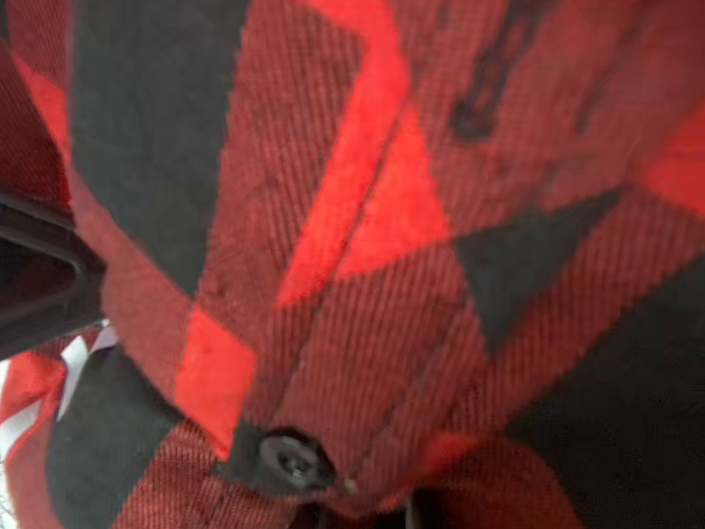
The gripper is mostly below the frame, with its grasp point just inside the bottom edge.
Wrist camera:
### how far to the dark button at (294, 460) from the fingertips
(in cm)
2.4 centimeters.

